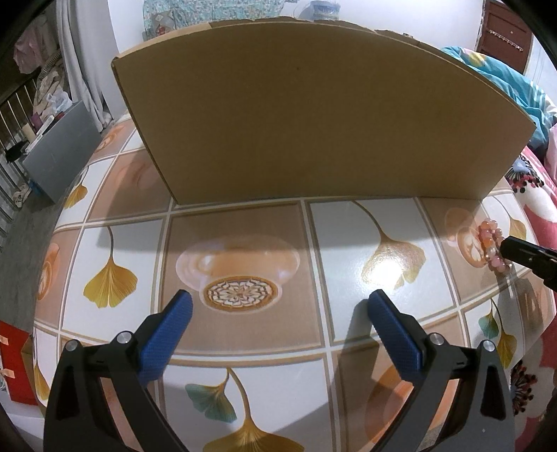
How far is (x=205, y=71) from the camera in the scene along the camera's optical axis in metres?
0.069

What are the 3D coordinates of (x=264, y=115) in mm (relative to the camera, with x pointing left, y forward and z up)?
(6, 91, 52)

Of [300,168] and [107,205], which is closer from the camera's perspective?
[300,168]

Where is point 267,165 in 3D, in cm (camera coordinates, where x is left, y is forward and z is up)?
(0.6, 12.1, 3.5)

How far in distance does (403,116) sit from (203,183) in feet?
0.404

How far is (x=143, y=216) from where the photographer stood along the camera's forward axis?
0.469 ft

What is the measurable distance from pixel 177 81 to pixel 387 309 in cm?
13.8

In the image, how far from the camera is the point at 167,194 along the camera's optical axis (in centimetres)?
15.5

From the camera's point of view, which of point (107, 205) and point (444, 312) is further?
point (107, 205)

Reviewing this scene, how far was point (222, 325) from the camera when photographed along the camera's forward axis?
4.09 inches

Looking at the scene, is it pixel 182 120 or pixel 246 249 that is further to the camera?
pixel 246 249

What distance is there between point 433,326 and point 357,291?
59 mm

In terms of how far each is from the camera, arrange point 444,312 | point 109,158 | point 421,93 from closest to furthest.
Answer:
1. point 421,93
2. point 444,312
3. point 109,158

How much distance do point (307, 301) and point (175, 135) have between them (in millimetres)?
113

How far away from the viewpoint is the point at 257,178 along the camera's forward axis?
0.130m

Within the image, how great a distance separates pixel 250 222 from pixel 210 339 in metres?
0.076

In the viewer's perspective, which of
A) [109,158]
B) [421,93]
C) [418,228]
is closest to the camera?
[421,93]

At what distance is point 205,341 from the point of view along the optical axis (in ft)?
0.323

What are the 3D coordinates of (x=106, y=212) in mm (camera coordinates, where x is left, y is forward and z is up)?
(151, 146, 14)

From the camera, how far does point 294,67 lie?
0.070 metres

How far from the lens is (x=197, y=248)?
0.423 ft

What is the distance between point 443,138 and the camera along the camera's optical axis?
96 millimetres

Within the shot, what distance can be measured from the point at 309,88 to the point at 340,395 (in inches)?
5.78
